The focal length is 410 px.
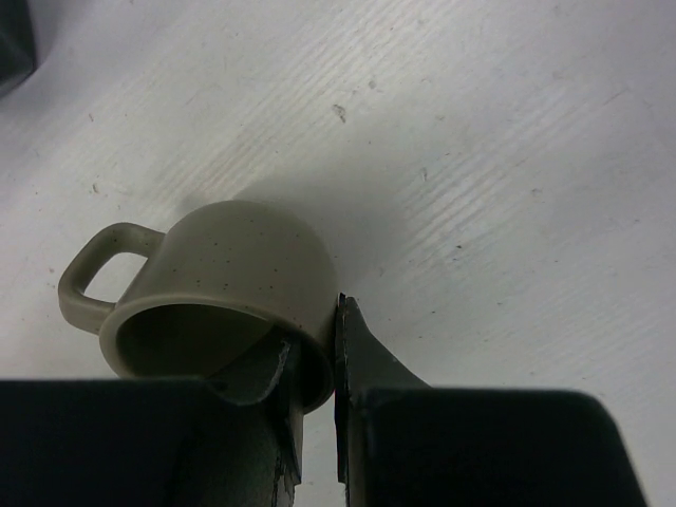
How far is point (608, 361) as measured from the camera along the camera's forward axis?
171 millimetres

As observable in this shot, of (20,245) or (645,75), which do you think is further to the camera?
(20,245)

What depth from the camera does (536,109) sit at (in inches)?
5.59

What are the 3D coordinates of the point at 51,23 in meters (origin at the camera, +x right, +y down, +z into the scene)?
(-0.103, -0.082, 0.143)

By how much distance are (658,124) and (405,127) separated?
0.087 meters

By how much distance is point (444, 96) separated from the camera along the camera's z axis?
14.3cm

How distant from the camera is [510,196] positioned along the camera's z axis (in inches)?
5.98

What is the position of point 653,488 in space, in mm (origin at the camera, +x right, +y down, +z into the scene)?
(143, 108, 190)

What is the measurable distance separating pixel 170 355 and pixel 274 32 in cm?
11.5

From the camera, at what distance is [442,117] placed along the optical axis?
5.70 inches

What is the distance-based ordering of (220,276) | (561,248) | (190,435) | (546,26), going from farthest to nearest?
(561,248) → (546,26) → (220,276) → (190,435)

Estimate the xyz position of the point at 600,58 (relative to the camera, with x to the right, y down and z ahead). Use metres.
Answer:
(0.085, -0.066, 0.136)

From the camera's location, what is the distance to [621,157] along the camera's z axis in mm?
145

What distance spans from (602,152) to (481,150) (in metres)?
0.043

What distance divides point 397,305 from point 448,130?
7.0 centimetres

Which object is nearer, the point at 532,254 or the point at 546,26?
the point at 546,26

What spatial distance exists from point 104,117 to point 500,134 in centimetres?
14.6

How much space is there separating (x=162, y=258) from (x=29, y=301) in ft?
0.352

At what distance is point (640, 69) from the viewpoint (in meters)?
0.136

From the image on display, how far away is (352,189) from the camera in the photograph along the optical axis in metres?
0.155

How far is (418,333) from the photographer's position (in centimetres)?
17.2

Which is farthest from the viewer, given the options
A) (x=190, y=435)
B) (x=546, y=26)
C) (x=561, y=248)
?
(x=561, y=248)

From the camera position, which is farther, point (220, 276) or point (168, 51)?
point (168, 51)
